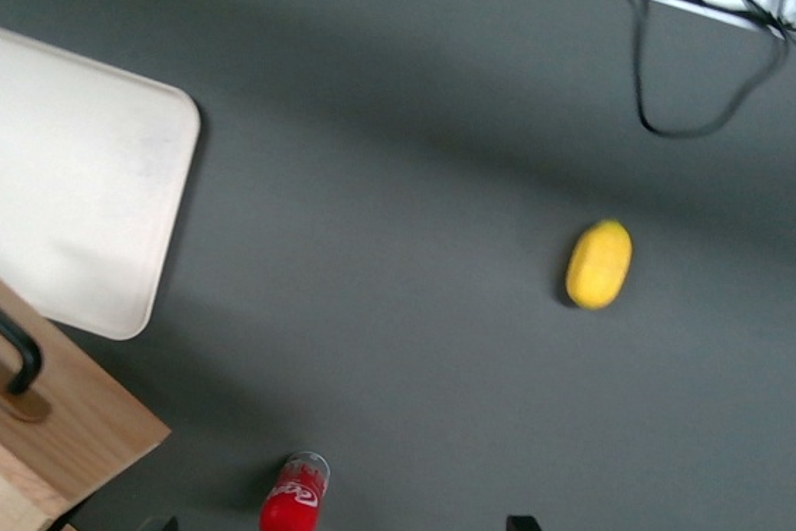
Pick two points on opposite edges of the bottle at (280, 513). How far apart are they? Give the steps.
Actual span: about 5.2 cm
Opposite edges: (262, 507), (315, 525)
Span in pixels = sqrt((315 - 262)^2 + (525 - 507)^2) = 56 px
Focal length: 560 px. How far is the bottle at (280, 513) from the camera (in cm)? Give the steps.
Distance from the camera = focal length * actual span / span in pixels = 560 * 5.2 / 56 = 52.0 cm
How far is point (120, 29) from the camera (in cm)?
55.4
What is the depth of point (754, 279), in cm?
58.0
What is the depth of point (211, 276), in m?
0.595
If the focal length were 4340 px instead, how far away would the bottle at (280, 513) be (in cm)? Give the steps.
Distance from the camera = focal length * actual span / span in pixels = 4340 * 5.2 / 56 = 403.0 cm
